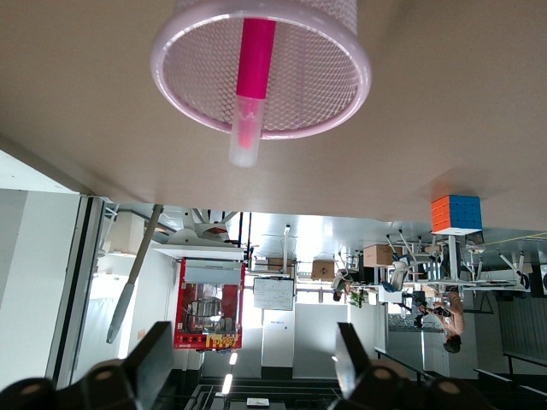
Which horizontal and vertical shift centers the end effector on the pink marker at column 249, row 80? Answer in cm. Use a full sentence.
In its own frame, the gripper should go toward the pink marker at column 249, row 80 by 0.2 centimetres to the left and 12.1 centimetres up.

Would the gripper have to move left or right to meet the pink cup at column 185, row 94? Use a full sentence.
The pink cup at column 185, row 94 is positioned to the gripper's left.

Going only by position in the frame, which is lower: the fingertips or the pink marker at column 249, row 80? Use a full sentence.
The fingertips are lower in the frame.

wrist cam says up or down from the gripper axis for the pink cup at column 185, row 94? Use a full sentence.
In the camera picture, the vertical way to aim at the pink cup at column 185, row 94 is up.

